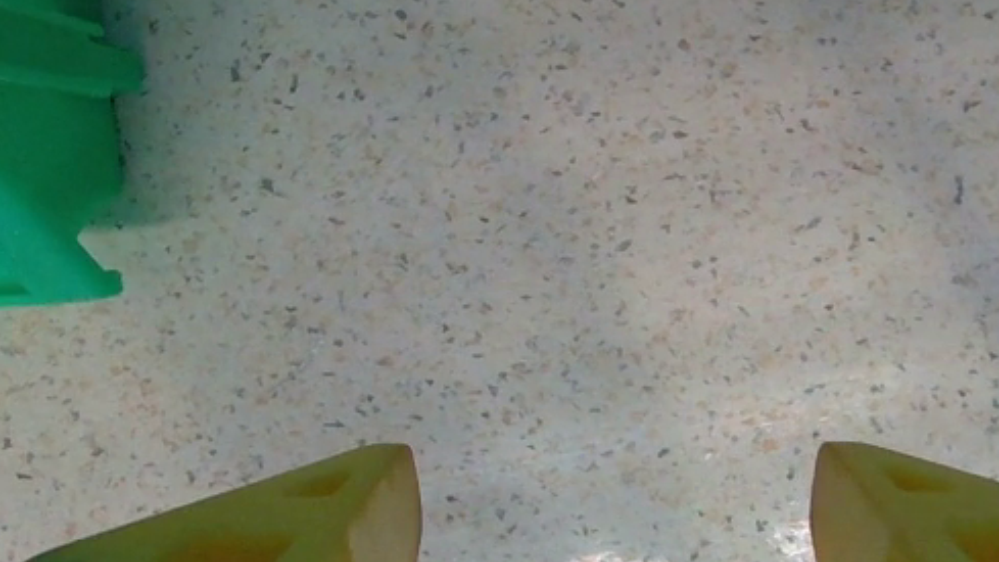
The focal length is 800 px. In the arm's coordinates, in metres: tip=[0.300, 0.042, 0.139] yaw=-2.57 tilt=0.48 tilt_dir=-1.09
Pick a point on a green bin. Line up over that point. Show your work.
Green bin: at (35, 76)
Spot straight below the gripper: (593, 321)
Error right in the picture ≈ -0.114 m
Error up in the picture ≈ 0.061 m
Picture right, in the arm's axes = (cos(yaw), sin(yaw)) = (cos(-2.57), sin(-2.57)) = (-0.841, -0.541)
Picture up, in the arm's axes = (-sin(yaw), cos(yaw)) = (0.541, -0.841)
Move = error right × picture right + error up × picture up = -0.114 × (-0.841, -0.541) + 0.061 × (0.541, -0.841) = (0.129, 0.010) m
New position = tip + move = (0.300, 0.042) + (0.129, 0.010) = (0.429, 0.052) m
Length of the move = √(0.129² + 0.010²) = 0.129 m
Lined up already (within 0.02 m)? 0.129 ≥ 0.02, so no
